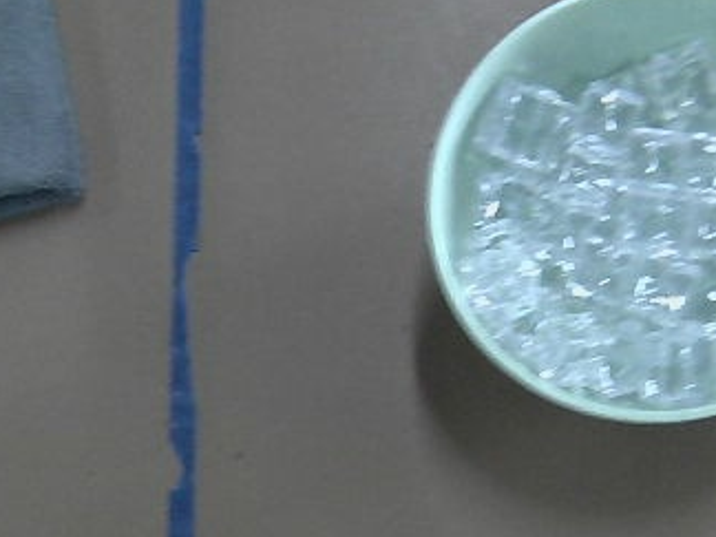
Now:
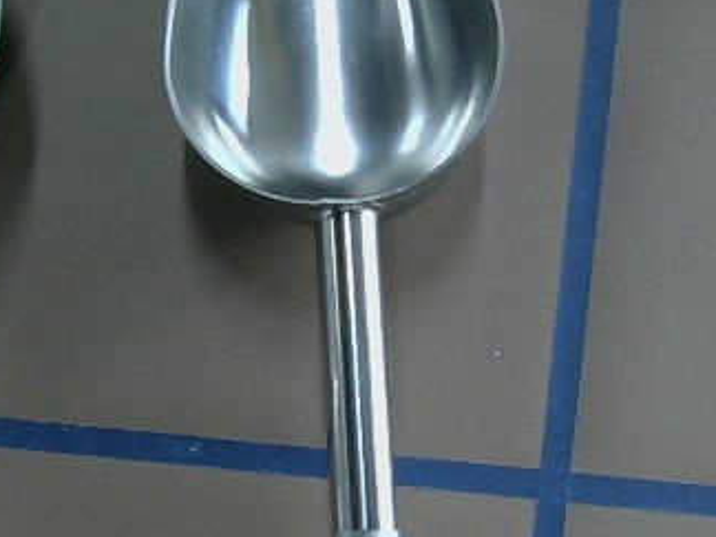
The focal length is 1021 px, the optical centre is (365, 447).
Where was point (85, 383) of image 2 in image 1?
out of view
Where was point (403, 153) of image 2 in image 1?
out of view
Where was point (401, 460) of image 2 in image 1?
out of view
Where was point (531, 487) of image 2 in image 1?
out of view
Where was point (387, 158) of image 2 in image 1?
out of view
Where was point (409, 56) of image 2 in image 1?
out of view
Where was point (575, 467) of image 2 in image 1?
out of view
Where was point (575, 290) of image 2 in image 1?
out of view
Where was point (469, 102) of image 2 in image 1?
out of view
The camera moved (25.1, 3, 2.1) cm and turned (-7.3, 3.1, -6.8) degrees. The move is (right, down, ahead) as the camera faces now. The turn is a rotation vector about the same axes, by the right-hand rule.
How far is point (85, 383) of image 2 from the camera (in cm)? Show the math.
Same point in image 1: out of view, so can't triangulate
Depth ≈ 33.5 cm
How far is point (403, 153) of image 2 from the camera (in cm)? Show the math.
Same point in image 1: out of view, so can't triangulate
Depth ≈ 29.8 cm
